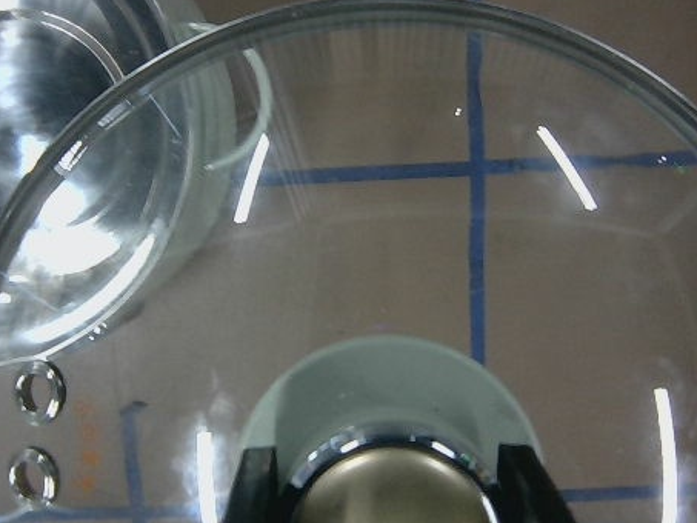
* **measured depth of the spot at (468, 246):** 18.6 inches
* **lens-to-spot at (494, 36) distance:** 7.7 inches
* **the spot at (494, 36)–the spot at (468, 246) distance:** 11.2 inches
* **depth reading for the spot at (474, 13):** 7.6 inches
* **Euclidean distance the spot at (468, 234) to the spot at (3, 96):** 11.7 inches
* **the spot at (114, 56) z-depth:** 15.9 inches
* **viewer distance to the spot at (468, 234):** 18.5 inches
